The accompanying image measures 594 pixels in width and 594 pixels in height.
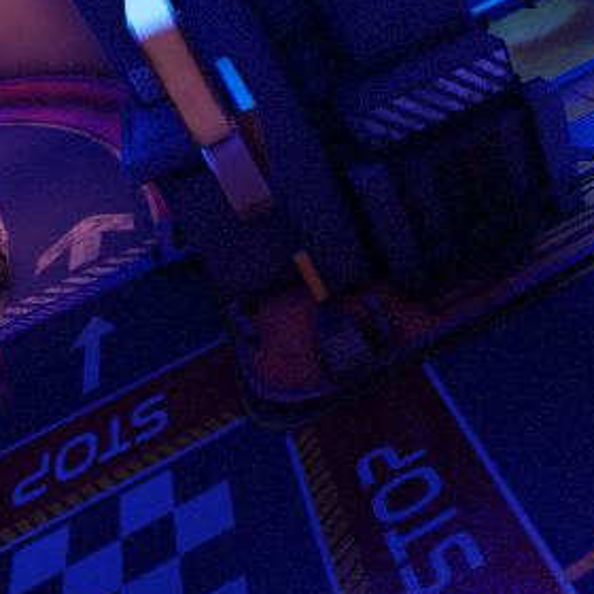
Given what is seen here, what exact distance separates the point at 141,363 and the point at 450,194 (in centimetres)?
762

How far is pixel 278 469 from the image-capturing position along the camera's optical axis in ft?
37.2

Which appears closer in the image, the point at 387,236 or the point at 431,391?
the point at 431,391

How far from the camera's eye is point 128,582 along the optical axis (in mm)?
11038

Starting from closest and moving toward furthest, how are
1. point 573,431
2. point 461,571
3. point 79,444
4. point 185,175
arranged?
point 461,571, point 573,431, point 185,175, point 79,444

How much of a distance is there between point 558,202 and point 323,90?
196 inches

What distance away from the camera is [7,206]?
27006 millimetres

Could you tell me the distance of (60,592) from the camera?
1150 cm

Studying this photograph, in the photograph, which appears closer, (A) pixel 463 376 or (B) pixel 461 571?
(B) pixel 461 571

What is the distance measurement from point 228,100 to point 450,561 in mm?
6451

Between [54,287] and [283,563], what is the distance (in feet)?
41.0

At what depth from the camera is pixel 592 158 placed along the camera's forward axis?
44.7 feet

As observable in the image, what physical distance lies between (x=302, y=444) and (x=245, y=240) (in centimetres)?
460

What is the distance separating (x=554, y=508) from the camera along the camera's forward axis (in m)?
8.64

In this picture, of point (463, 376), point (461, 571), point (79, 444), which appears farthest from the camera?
point (79, 444)

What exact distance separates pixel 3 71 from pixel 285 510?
35.8m

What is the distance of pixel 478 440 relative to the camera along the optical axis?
9.97 metres

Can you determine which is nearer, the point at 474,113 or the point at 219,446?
the point at 474,113

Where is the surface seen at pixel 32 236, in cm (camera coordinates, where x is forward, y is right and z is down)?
(2367, -817, -207)

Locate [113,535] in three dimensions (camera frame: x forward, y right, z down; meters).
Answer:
(11.90, -2.76, 3.74)

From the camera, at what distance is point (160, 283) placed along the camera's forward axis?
17.8 metres

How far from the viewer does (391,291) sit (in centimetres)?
1322

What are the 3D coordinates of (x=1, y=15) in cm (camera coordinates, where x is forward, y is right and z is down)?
(3531, -1397, -1384)
